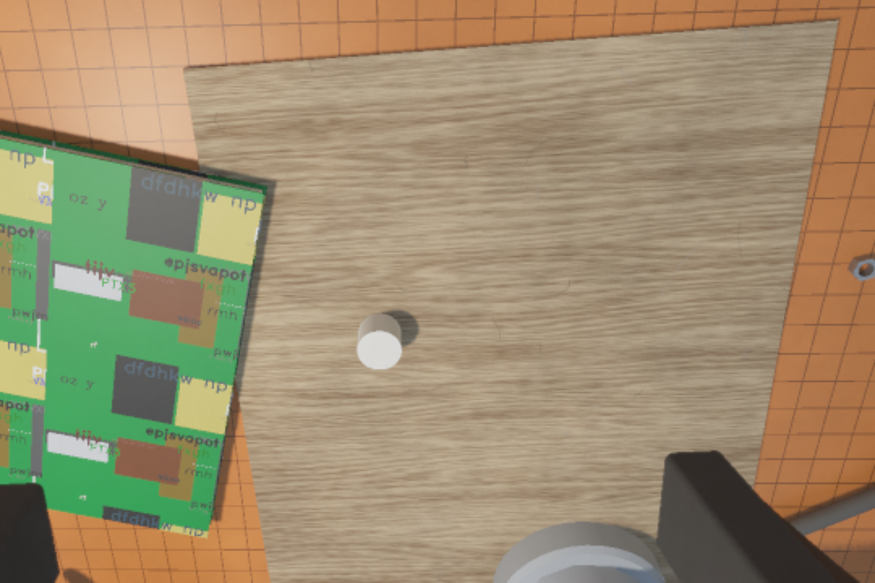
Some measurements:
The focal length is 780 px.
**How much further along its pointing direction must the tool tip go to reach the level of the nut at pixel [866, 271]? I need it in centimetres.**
22.1 cm.

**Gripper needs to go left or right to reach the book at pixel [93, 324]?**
Left.

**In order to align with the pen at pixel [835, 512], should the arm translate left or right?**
Right.

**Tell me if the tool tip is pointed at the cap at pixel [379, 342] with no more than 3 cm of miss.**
No.

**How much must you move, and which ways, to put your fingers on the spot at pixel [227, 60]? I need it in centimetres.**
4.6 cm left, 5.5 cm up, 22.9 cm forward.

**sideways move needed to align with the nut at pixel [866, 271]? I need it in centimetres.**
22.9 cm right.

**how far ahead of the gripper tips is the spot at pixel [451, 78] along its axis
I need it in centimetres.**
22.2 cm.

